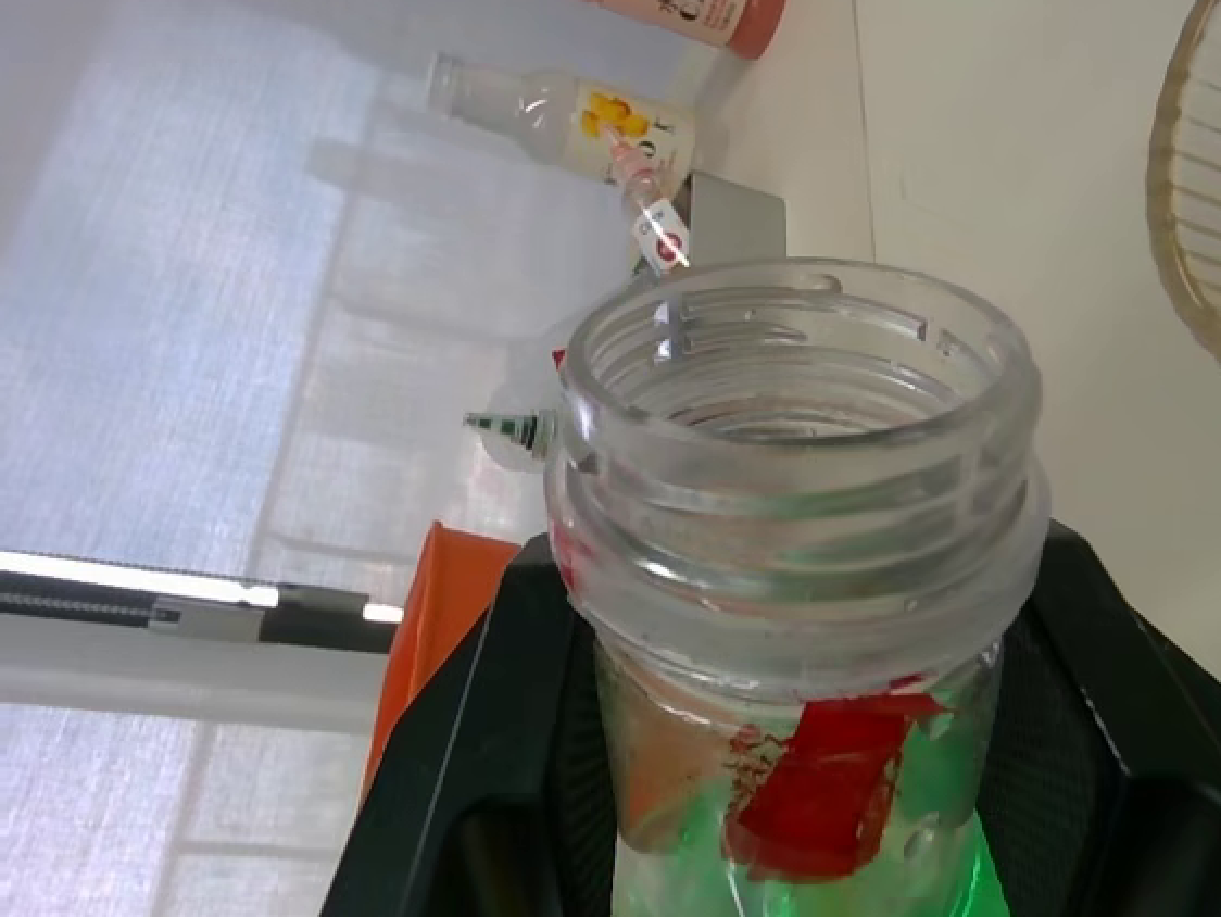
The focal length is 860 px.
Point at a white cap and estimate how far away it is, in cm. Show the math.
Location: (481, 96)
Endpoints: (430, 81), (520, 106)
Size in the image = sqrt((520 - 430)**2 + (106 - 81)**2) = 93 px
Actual size ~ 5.8 cm
Depth = focal length * actual size / size in the image = 860 * 5.8 / 93 = 53.6 cm
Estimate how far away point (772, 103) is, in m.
0.491
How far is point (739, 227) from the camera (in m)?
0.425
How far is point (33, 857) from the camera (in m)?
0.582
